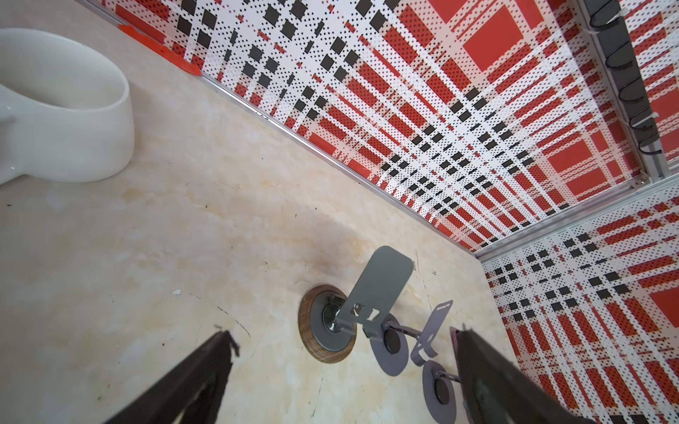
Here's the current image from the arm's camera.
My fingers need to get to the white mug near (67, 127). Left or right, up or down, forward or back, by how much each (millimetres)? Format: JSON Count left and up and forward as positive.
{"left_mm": 213, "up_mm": 58, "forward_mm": 129}
